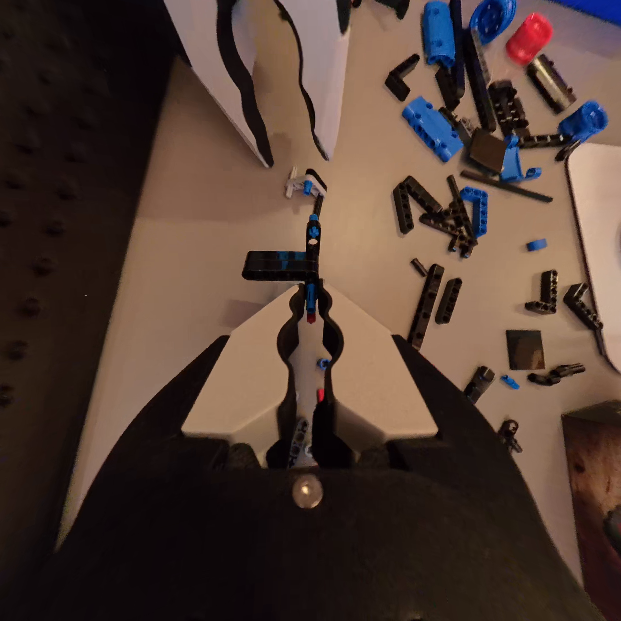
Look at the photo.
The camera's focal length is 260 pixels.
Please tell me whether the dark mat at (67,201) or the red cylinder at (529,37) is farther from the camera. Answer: The red cylinder.
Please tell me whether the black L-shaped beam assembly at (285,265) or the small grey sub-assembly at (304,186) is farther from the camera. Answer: The small grey sub-assembly.
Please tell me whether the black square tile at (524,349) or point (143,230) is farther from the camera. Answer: The black square tile at (524,349).
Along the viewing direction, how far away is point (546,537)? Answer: The camera is 1.9 in from point (546,537).
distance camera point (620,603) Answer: Roughly 6.9 in from the viewpoint.
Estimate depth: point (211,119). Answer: Close to 7.3 in.
